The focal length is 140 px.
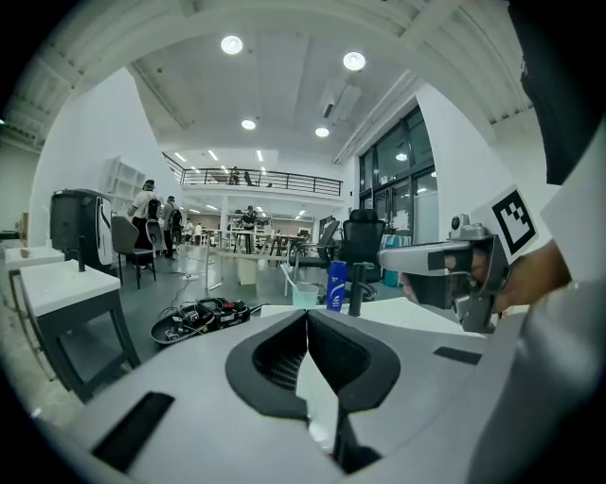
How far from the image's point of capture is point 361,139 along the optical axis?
427.3cm

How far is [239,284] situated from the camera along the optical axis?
1.84m

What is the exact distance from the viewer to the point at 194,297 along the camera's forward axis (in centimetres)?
122.1

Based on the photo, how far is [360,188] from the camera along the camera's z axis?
5204mm

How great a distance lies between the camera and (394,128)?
3.12m

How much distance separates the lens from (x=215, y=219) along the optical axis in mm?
6046

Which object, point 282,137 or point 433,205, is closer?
point 433,205

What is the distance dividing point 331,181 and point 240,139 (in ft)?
14.66

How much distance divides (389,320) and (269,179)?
649.9cm

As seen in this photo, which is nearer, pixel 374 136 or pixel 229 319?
pixel 229 319

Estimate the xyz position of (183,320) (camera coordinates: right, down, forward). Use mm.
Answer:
(-764, 508, 681)

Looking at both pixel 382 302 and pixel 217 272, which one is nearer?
pixel 382 302

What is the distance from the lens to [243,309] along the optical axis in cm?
105.6

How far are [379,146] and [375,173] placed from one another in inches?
39.58

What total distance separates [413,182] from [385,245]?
1.96 meters

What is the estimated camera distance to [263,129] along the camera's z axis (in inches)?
188.69

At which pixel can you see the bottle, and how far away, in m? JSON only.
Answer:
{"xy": [336, 285], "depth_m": 0.412}

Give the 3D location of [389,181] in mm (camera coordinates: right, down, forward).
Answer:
(2374, -1670, 3424)
